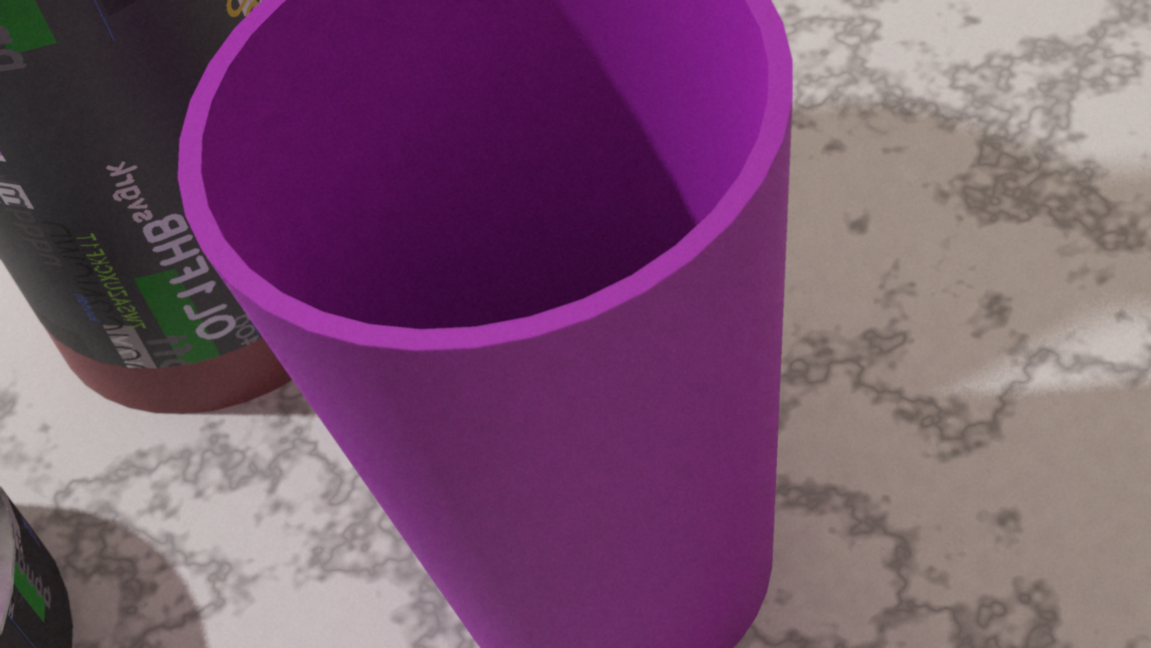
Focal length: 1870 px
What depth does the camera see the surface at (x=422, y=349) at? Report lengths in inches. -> 8.3 inches
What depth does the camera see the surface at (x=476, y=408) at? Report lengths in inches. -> 8.7 inches
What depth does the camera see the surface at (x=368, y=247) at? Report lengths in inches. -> 11.1 inches
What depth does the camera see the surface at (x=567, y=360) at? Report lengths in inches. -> 8.5 inches
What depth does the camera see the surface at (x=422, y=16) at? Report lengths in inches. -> 10.5 inches
